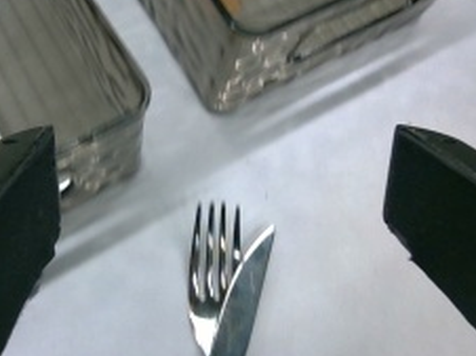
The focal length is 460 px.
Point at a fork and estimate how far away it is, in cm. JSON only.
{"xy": [211, 272], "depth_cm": 20.3}
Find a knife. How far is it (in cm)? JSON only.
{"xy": [241, 298], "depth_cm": 20.0}
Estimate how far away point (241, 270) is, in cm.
20.6
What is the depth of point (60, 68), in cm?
23.6
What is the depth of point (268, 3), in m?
0.265
